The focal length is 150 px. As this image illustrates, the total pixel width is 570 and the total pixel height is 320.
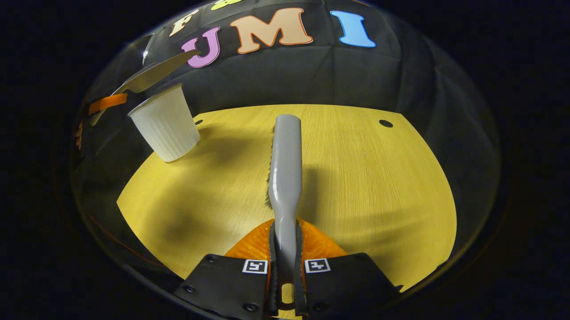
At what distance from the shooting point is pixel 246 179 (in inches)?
8.74

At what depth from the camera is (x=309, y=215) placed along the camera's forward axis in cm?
16.8

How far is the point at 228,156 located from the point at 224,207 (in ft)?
0.418

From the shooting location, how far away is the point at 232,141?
12.29 inches

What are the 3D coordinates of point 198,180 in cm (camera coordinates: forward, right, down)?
(23.8, -15.0, 1.4)

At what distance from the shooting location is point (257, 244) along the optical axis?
92mm

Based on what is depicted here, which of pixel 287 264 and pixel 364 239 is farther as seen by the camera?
pixel 364 239

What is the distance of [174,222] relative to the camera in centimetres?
18.2

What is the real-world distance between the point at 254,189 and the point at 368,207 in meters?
0.158

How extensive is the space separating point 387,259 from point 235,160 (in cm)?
29.3

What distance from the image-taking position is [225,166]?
253 mm

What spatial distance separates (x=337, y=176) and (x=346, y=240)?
0.102 metres

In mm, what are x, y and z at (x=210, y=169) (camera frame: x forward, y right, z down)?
(254, -131, -10)

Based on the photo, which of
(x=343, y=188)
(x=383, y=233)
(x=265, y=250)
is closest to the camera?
(x=265, y=250)

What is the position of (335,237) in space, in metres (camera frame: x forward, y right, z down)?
(0.143, 0.061, 0.081)

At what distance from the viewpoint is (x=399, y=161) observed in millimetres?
197

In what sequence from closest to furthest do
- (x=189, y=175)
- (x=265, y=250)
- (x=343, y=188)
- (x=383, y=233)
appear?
(x=265, y=250) < (x=383, y=233) < (x=343, y=188) < (x=189, y=175)

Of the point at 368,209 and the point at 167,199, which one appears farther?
the point at 167,199

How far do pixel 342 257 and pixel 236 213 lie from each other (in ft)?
0.496

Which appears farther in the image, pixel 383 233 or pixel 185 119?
pixel 185 119

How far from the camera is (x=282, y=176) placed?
0.398 ft

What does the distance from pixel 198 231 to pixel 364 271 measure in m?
0.201

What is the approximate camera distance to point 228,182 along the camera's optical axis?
0.224 meters
